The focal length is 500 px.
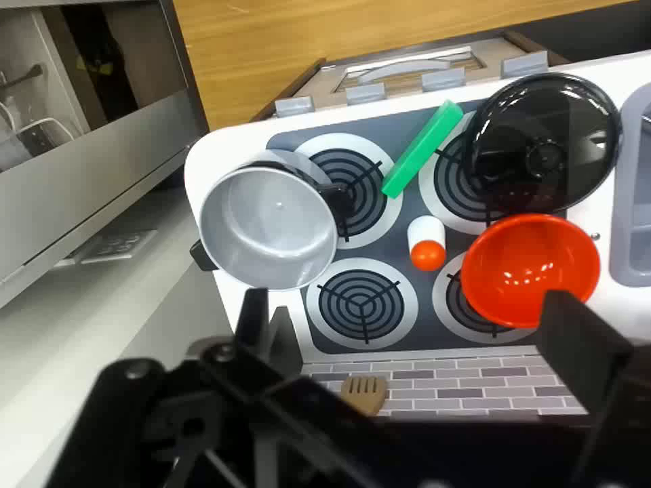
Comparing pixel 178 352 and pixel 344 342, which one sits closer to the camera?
pixel 344 342

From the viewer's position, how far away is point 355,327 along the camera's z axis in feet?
1.811

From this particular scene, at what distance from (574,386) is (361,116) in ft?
1.097

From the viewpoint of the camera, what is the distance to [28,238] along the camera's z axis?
655 millimetres

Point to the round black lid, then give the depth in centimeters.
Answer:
(542, 152), 41.6 centimeters

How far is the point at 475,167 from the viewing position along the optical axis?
0.434m

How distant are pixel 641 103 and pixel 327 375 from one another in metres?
0.396

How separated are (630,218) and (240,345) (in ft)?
1.440

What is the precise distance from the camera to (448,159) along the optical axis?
44.7 centimetres

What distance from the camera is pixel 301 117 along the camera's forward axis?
1.462 ft

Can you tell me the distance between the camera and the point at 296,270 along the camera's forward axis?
1.617 feet

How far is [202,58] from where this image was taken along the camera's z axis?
0.971 metres

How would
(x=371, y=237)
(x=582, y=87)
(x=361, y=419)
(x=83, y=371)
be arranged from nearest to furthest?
(x=361, y=419)
(x=582, y=87)
(x=371, y=237)
(x=83, y=371)

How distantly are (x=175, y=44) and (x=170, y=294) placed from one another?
600 millimetres

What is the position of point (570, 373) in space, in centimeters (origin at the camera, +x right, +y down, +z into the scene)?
(7.0, 3.7, 14.3)

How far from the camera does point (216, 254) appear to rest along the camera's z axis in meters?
0.479

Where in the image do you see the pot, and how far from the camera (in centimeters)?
(269,226), 51.0 centimeters

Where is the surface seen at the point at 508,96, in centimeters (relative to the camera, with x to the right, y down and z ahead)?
(14.7, -11.9, 40.5)

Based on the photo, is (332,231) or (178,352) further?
(178,352)
